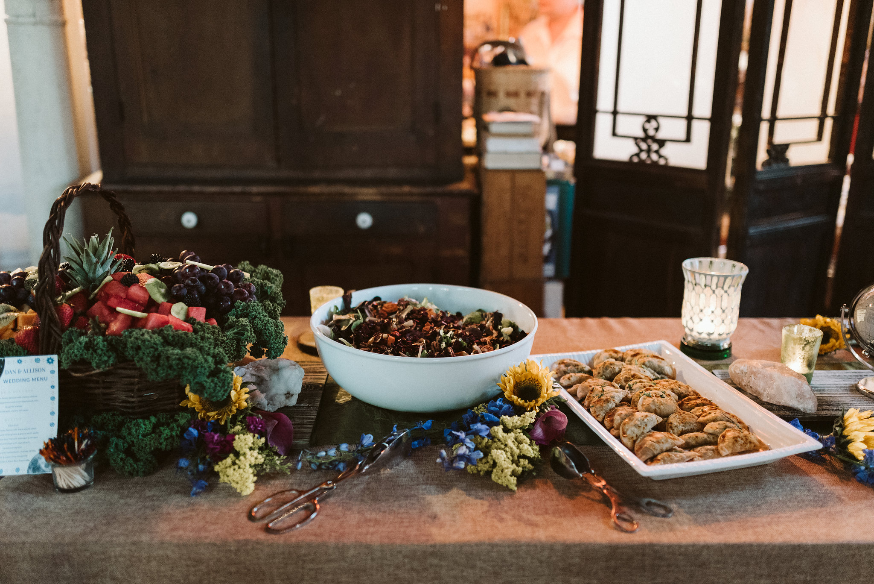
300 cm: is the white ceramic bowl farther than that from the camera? no
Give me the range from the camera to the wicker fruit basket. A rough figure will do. 136 cm
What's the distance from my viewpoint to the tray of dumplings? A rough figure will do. 142 cm
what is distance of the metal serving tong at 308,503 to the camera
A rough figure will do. 129 cm
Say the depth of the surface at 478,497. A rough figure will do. 131 cm
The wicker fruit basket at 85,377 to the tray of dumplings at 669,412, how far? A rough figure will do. 89 cm
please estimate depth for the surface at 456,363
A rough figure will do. 142 cm
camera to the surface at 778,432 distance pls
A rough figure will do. 138 cm
